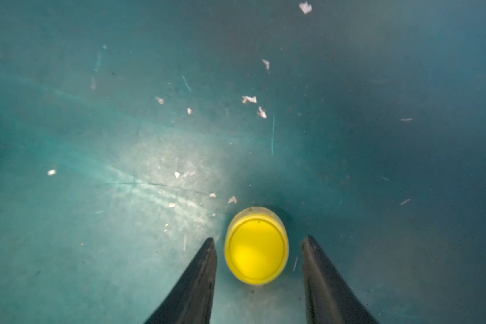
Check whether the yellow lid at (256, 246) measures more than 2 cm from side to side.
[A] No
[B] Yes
[B]

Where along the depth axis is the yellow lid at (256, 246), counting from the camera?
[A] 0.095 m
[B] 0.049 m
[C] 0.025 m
[A]

